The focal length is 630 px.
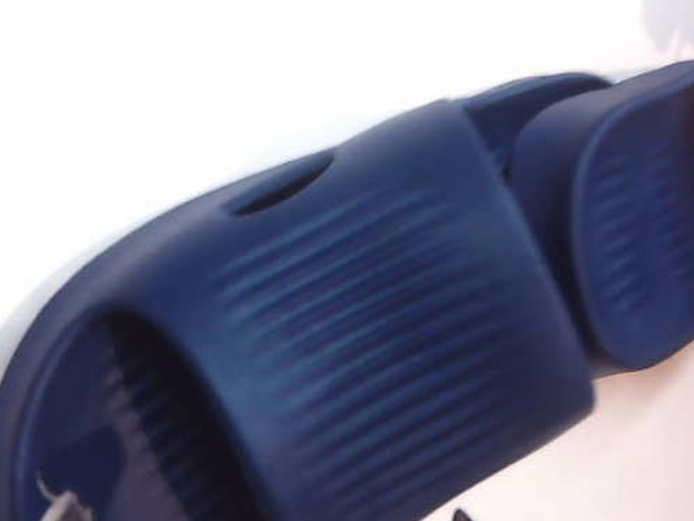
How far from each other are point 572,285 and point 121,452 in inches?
4.93

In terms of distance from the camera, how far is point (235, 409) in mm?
140

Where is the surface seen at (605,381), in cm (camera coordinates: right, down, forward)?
(12.0, 5.6, 29.6)

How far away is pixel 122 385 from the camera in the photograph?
15.1 cm

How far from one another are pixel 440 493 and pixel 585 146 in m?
0.103

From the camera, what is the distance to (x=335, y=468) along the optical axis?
149mm

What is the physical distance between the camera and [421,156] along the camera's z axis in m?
0.166

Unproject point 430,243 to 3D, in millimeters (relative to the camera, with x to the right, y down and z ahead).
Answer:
(21, -4, 156)

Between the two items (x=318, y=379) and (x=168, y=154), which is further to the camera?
(x=168, y=154)

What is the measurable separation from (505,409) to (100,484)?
101 millimetres

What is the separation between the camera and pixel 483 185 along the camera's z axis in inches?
6.36

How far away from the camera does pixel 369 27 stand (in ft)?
0.778

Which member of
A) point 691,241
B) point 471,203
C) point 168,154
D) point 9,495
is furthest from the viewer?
point 691,241

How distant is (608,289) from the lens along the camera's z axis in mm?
200

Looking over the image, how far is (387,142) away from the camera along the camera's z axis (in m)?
0.171

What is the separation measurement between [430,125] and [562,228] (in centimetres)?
4.5

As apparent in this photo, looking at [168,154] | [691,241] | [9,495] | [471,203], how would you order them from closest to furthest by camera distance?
[9,495] → [471,203] → [168,154] → [691,241]

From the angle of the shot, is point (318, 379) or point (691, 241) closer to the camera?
point (318, 379)

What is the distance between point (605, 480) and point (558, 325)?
0.168m

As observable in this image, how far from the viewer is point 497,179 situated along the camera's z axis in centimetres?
16.3

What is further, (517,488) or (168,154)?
(517,488)

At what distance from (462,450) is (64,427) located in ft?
0.318

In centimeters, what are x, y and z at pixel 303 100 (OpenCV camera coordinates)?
(-1.5, -5.5, 22.0)
